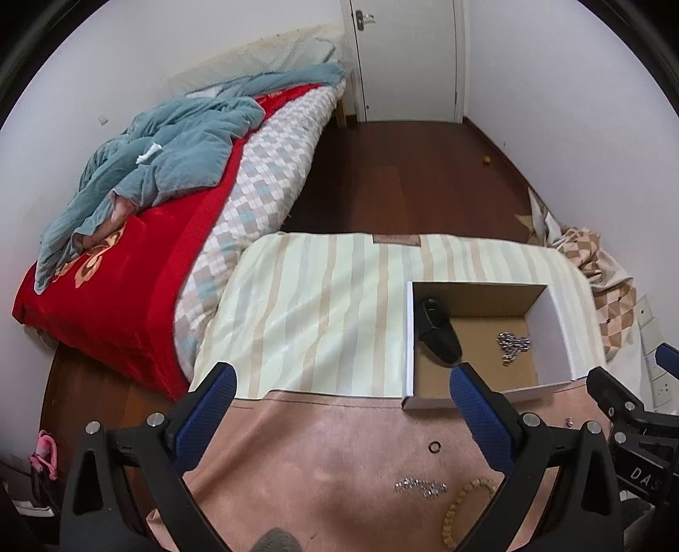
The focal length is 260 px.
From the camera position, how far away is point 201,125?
541 mm

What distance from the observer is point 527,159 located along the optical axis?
101.9cm

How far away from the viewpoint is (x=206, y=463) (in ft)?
0.703

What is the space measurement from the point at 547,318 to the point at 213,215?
1.822 feet

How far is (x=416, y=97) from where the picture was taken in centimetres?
165.4

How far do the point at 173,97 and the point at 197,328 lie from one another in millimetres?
2458

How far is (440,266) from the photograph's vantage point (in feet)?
1.145

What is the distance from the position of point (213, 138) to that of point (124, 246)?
1.139 feet

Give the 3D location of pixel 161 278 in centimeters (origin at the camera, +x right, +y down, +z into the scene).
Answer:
(-27.8, -1.4, 33.3)

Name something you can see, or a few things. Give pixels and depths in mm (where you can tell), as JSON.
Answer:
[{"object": "wooden bead bracelet", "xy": [463, 505]}, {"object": "black watch band", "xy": [437, 331]}, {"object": "striped cushion", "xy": [318, 306], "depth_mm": 333}, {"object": "heavy silver chain", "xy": [514, 344]}, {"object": "blue blanket", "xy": [170, 153], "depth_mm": 499}, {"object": "open cardboard box", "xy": [413, 342]}]

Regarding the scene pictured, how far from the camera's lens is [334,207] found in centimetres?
118.3

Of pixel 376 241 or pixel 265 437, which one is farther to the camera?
pixel 376 241

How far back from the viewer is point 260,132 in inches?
26.92

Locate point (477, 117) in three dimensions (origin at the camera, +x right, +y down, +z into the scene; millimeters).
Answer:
(1062, -1327, 1496)

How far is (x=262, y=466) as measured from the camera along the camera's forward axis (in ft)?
0.731

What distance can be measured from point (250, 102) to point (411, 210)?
81.1 centimetres

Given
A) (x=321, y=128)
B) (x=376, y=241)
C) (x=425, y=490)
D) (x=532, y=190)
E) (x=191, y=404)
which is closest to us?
(x=191, y=404)

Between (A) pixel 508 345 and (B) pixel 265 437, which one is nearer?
(B) pixel 265 437
